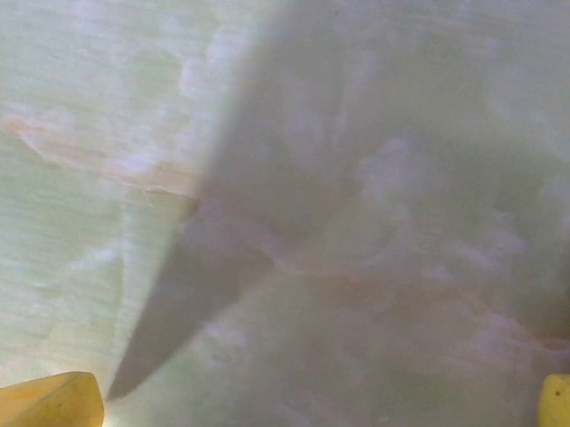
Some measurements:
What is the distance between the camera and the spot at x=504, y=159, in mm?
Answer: Maybe 97 mm.
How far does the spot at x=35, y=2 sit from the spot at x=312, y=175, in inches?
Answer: approx 2.8 in
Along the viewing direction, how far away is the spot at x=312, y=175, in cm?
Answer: That's 9.8 cm.
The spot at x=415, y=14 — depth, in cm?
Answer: The depth is 9.8 cm.
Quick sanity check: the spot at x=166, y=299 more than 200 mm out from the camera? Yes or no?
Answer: no
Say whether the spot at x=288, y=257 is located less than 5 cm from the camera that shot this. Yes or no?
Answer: no
